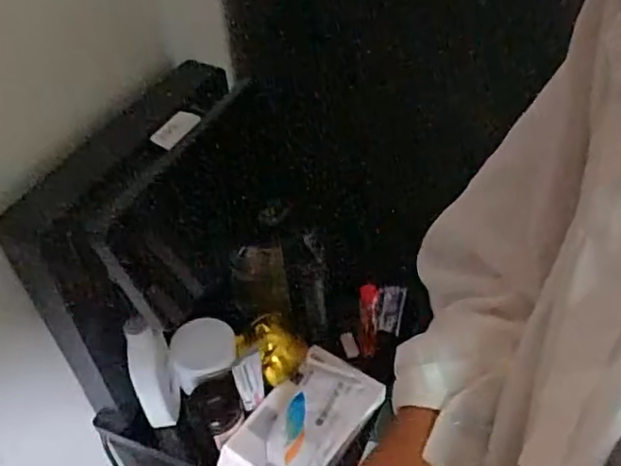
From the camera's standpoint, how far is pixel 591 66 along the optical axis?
0.254 metres

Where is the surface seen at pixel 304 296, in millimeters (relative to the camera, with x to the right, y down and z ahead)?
(-7, 84, 800)

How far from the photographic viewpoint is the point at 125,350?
686 mm

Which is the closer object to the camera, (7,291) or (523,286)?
(523,286)

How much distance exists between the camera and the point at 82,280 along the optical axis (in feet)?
2.011

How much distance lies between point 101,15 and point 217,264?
11.82 inches

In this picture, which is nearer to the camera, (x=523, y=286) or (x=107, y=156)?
(x=523, y=286)

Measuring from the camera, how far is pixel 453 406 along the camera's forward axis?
32.3 cm

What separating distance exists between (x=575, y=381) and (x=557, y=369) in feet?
0.044

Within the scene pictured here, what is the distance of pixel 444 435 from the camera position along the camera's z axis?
1.055 feet

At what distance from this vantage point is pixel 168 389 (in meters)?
0.726

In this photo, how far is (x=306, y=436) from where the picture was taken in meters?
0.674

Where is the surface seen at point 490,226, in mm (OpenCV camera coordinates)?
(112, -4, 367)

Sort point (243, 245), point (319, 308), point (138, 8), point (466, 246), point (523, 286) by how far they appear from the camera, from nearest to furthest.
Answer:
point (523, 286) < point (466, 246) < point (138, 8) < point (243, 245) < point (319, 308)

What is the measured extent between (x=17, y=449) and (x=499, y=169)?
65.0cm

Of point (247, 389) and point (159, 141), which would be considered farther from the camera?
point (247, 389)

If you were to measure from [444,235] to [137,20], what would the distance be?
449mm

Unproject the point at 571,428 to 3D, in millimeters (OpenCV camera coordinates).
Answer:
(109, 82, 243)

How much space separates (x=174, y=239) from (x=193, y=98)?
160 millimetres

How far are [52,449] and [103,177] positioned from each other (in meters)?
0.355

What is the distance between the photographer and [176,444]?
0.756 meters

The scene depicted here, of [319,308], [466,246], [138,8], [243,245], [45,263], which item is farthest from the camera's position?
[319,308]

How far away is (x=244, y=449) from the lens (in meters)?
0.692
